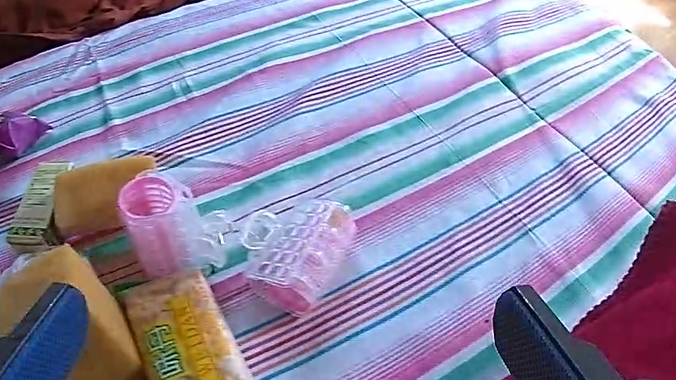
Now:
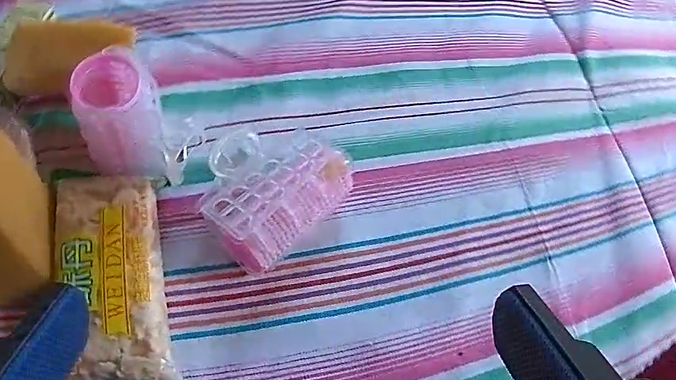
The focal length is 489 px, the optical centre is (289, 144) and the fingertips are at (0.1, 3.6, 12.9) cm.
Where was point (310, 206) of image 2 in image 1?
[330, 248]
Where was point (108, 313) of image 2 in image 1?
[200, 373]
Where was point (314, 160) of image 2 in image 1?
[321, 214]
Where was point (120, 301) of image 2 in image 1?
[207, 360]
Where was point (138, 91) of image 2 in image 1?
[175, 199]
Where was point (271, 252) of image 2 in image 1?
[313, 290]
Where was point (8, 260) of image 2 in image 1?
[102, 358]
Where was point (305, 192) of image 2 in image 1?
[323, 238]
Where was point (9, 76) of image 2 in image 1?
[59, 216]
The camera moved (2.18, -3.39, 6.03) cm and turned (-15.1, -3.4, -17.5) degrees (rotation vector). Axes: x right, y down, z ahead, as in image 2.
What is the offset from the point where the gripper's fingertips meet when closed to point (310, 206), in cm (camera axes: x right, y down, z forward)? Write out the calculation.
In image 1: (330, 248)
Lens distortion: small
With the camera's turn undone = (330, 248) rotated by (15.1, 3.4, 17.5) degrees = (345, 131)
Shift in y = 131 - 206 = -75 px
Pixels from centre = 131 - 144 = -13 px
Depth = (focal length * move down - pixels from centre * move ahead) / shift = (489 * (-3.39) - (-13) * 6.03) / (-75) = (-1657.71 - (-78.39)) / (-75) = -1579.32 / (-75) = 21.1 cm
Right of the camera = (x - centre x) * depth / focal length = (310 - 289) * 21.1 / 489 = 0.9 cm
Down from the camera = (y - centre y) * depth / focal length = (206 - 144) * 21.1 / 489 = 2.7 cm
Offset = (right, down, depth) - fingertips = (0.9, 2.7, 21.1) - (0.1, 3.6, 12.9) = (0.8, -0.9, 8.2) cm
If I closed now, would that point be between the fingertips? no
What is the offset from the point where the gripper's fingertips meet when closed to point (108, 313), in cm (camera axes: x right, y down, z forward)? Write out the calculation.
In image 1: (200, 373)
Lens distortion: noticeable, but triangulation still works here
With the camera's turn undone = (200, 373) rotated by (15.1, 3.4, 17.5) degrees = (194, 201)
Shift in y = 201 - 313 = -112 px
Pixels from centre = 201 - 144 = 57 px
Depth = (focal length * move down - pixels from centre * move ahead) / shift = (489 * (-3.39) - 57 * 6.03) / (-112) = (-1657.71 - 343.71) / (-112) = -2001.42 / (-112) = 17.9 cm
Right of the camera ~ -7.3 cm
Down from the camera ~ 6.8 cm
Offset = (right, down, depth) - fingertips = (-7.3, 6.8, 17.9) - (0.1, 3.6, 12.9) = (-7.4, 3.2, 5.0) cm
If I closed now, would that point be between the fingertips? no
